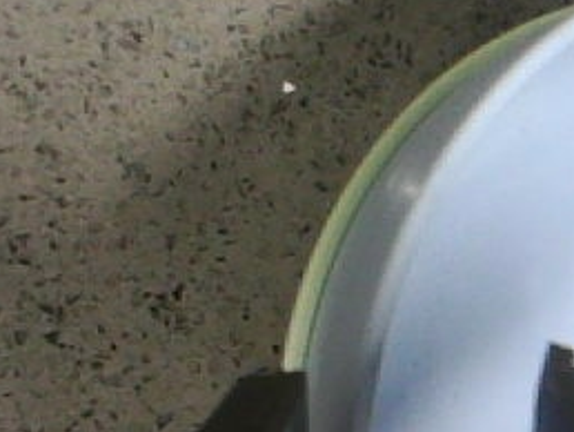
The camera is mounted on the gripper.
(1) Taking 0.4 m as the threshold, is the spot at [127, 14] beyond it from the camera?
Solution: no
